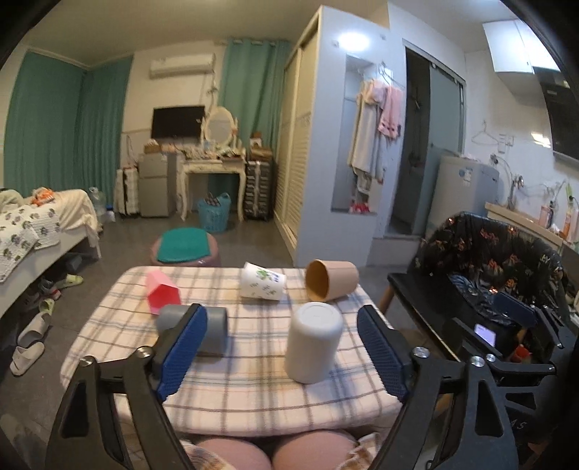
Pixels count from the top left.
1. Work out how far the desk at [253, 397] is from the camera's viewpoint. Measure in centimetres. Just the number.
23.7
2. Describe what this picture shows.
A robot's black grippers reach toward a checked-cloth table holding several cups or cylinders, in a studio-like room with a bed, green curtains, hanging clothes and a kitchen area.
3. what is distance of the grey cup at [213, 331] to the camera
Measure in centimetres. Just the number.
27.2
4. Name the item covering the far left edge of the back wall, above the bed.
It is a green curtain.
5. Let me know the depth of the spot at pixel [138, 231]. Measure in centimetres. Just the number.
202.9
6. In this picture, how far from the camera is the spot at pixel [205, 264]? Measure in centimetres. Just the number.
67.2
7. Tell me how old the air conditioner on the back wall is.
Can't tell from the photo.
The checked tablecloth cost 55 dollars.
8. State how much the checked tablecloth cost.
55 dollars
